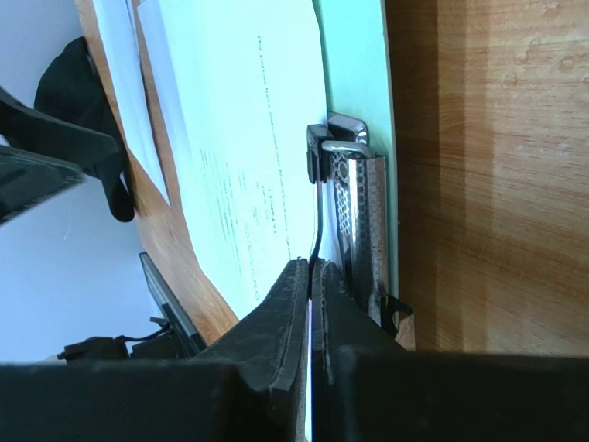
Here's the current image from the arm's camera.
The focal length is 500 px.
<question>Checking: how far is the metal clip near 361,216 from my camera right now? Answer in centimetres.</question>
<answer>11.9 cm.</answer>
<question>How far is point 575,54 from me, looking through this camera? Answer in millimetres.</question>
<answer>83 mm.</answer>
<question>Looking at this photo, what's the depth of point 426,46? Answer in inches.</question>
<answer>4.5 in.</answer>
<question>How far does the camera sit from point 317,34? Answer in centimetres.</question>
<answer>14.1 cm.</answer>
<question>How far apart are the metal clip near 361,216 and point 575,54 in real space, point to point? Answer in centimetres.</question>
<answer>5.5 cm.</answer>
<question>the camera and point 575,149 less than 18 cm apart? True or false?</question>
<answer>True.</answer>
